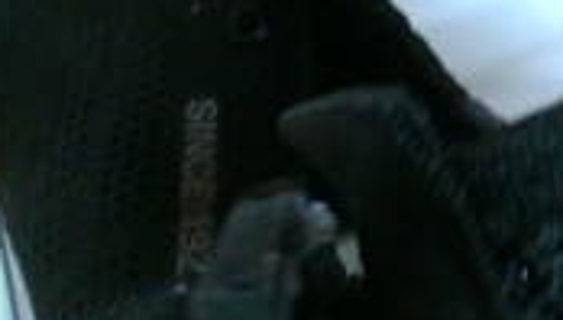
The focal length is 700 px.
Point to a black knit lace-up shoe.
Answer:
(208, 114)

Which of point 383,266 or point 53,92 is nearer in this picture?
point 383,266

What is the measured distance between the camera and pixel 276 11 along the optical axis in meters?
0.144

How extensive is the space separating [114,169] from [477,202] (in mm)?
92

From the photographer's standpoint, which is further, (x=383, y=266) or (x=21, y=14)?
(x=21, y=14)

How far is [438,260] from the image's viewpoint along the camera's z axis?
0.195ft

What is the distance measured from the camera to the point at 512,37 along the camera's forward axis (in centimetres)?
24.1

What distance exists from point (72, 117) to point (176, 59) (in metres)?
0.024

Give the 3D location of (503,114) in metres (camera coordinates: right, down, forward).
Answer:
(0.070, -0.014, 0.217)

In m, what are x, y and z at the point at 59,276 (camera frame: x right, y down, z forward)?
(-0.037, 0.020, 0.124)

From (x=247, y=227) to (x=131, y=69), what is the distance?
6.6 centimetres

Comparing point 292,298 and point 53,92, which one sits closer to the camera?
point 292,298

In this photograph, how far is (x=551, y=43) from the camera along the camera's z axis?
23.6cm

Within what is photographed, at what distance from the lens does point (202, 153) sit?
0.135 metres

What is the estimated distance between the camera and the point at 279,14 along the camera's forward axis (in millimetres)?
143

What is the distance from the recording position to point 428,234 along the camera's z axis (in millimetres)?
60

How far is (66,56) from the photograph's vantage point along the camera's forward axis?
15.0cm
